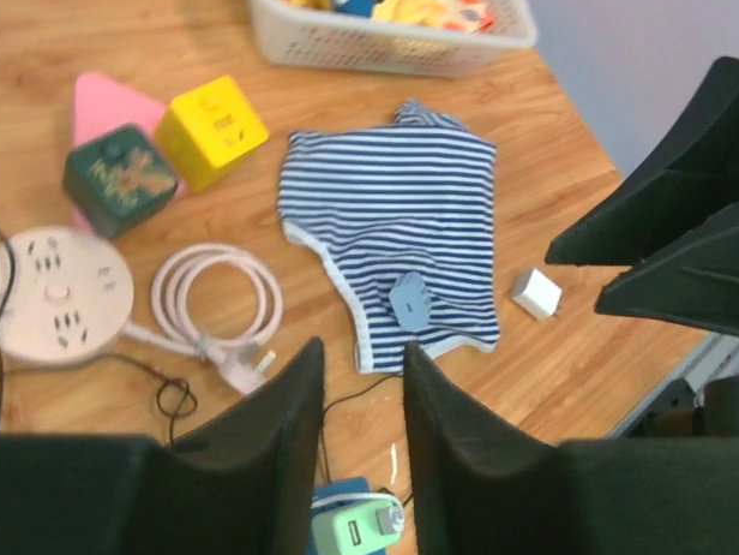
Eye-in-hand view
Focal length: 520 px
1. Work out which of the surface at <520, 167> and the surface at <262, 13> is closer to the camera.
the surface at <262, 13>
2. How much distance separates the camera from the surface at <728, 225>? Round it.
roughly 20 cm
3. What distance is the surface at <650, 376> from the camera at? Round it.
roughly 63 cm
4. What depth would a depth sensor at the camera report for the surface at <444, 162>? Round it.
roughly 54 cm
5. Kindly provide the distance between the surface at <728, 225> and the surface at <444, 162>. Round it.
roughly 37 cm
